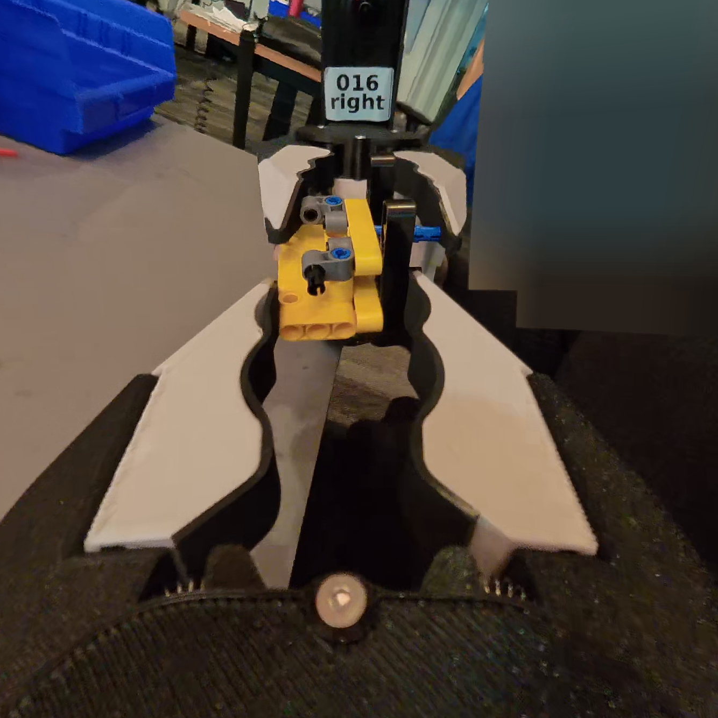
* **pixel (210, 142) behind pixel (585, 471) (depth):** 42cm.
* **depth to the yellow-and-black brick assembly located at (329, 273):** 13cm.
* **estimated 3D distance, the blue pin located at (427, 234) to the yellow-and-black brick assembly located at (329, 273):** 4cm.
